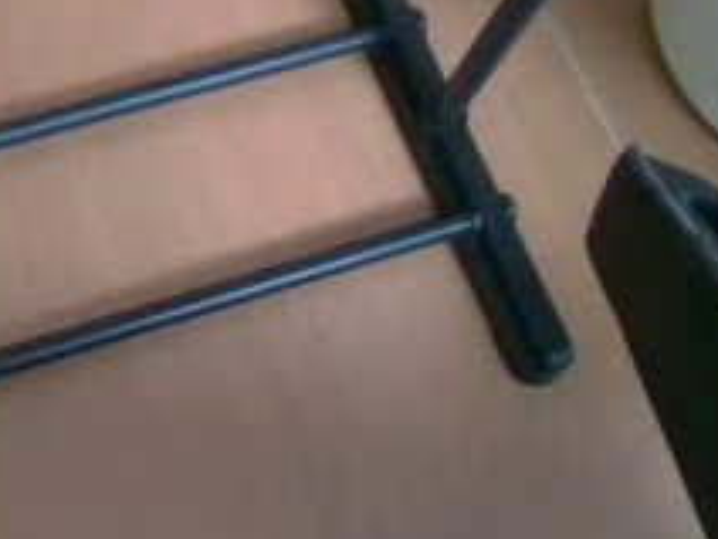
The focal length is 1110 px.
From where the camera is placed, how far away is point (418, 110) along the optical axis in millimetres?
875

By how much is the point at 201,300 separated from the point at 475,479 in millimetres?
226

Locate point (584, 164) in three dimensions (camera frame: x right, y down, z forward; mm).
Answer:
(167, -82, 914)

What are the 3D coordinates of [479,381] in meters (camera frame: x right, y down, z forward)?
(0.080, 0.079, 0.830)

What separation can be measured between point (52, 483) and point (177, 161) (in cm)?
25.9

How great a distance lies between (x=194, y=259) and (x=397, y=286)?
150 millimetres

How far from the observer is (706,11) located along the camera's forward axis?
888 mm

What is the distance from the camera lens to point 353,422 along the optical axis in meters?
0.796

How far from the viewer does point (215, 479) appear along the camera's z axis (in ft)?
2.492

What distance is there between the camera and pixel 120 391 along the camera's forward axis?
2.499 feet

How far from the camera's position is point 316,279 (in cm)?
82.5

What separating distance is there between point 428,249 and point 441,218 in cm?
2.6

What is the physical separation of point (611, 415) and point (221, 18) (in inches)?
16.45

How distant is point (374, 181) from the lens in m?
0.865

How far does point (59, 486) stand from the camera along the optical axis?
73.0 cm

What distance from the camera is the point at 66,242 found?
78.8 cm

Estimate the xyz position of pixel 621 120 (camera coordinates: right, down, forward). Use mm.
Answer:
(200, -119, 939)

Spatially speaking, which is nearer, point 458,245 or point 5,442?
point 5,442

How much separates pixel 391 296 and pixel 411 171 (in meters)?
0.105
